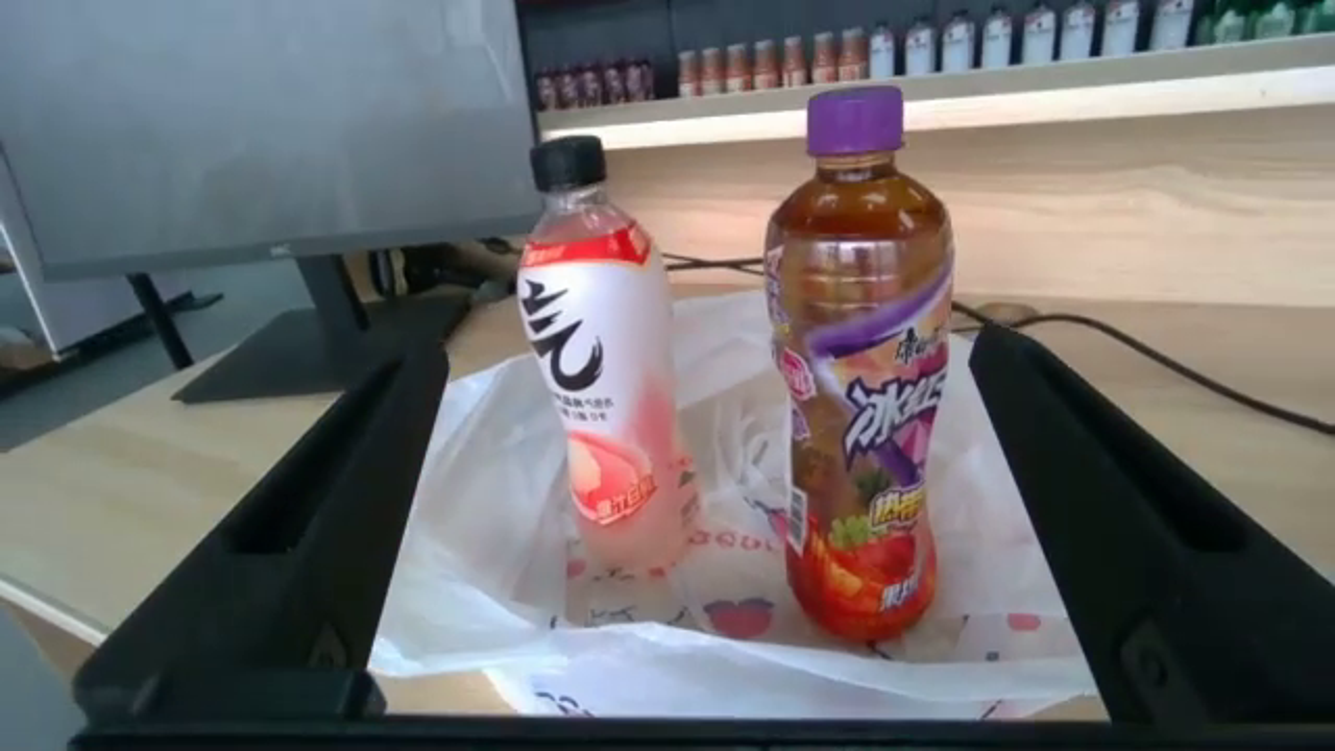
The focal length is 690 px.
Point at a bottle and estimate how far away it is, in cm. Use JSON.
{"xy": [860, 249], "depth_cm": 21.5}
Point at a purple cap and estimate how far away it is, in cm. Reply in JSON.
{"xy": [856, 115], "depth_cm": 20.8}
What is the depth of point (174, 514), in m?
0.472
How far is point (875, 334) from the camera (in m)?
0.220
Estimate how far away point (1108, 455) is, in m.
0.088
